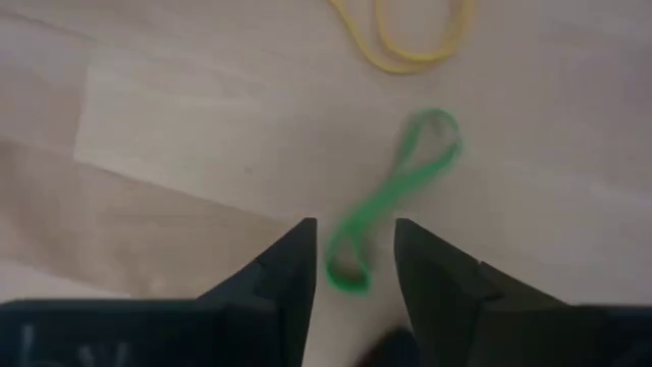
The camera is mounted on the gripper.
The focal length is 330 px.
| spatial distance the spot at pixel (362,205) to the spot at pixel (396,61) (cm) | 5.2 |
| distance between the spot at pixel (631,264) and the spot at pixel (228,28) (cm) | 16.7 |
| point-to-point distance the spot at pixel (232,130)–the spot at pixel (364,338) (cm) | 9.3 |
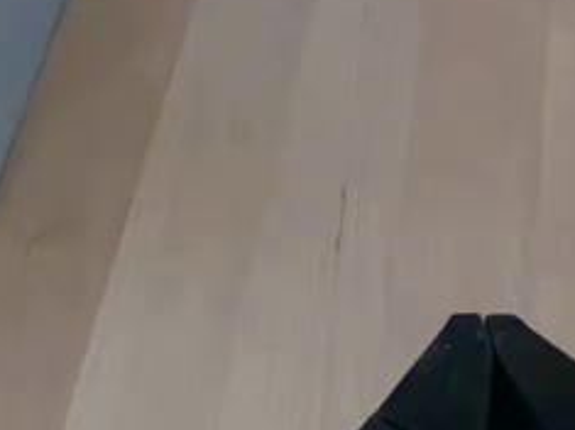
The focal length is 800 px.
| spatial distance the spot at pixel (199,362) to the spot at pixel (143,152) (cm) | 8.3 |
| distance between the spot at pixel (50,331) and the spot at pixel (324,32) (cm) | 14.7 |
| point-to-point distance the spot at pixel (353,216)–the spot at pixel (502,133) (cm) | 6.2 |
